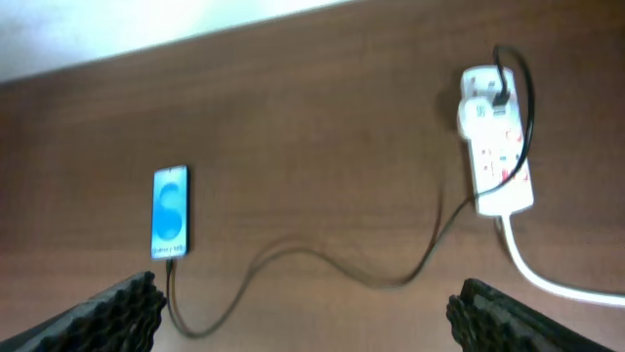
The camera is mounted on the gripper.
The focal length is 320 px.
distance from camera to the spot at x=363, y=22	55.9 cm
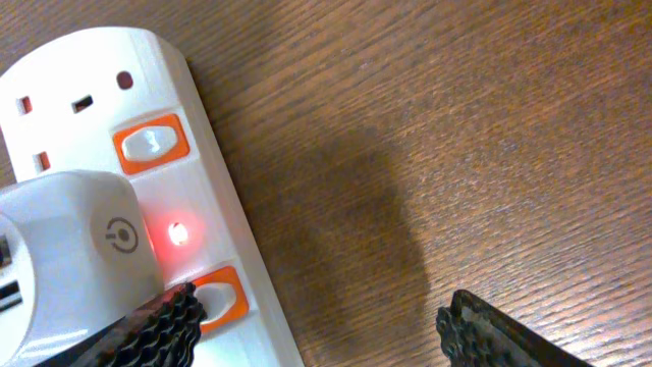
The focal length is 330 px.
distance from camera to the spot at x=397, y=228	11.6 cm
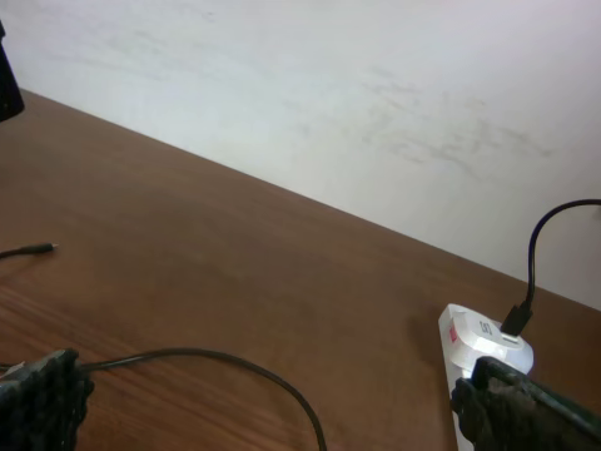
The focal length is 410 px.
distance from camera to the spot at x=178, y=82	59.6 cm
